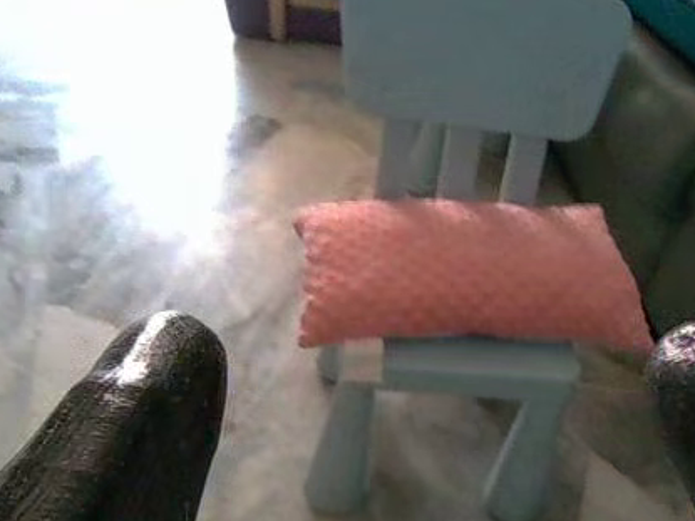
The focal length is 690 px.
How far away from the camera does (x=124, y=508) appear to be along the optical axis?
0.068 meters

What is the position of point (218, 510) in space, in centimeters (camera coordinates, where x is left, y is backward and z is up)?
(17.7, -92.5, -34.4)

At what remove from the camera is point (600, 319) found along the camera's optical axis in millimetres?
795

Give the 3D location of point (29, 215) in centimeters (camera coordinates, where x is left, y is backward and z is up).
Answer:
(63.8, -141.9, 8.9)

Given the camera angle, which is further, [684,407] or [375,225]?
[375,225]

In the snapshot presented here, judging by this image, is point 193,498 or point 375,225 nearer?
point 193,498

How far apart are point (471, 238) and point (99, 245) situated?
2.692 feet

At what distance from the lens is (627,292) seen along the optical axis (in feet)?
2.678

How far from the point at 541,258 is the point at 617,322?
0.120m

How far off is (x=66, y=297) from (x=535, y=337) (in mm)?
845

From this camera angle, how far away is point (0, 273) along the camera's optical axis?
1.267m

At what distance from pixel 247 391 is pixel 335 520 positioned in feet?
0.885

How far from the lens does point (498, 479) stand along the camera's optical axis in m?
0.923

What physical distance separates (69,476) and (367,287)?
72.4 centimetres

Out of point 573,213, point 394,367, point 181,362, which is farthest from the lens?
point 573,213

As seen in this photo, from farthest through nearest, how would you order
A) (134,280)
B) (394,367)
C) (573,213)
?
(134,280) → (573,213) → (394,367)

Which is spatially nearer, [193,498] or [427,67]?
[193,498]

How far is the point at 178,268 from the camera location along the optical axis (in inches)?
52.25

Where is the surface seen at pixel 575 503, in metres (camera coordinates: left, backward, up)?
(-0.343, -0.973, -0.365)

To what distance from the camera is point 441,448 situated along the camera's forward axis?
103.9 centimetres

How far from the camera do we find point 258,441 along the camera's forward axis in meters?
1.019

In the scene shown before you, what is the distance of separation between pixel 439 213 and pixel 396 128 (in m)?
0.130

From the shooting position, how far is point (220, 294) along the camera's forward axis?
1281 mm
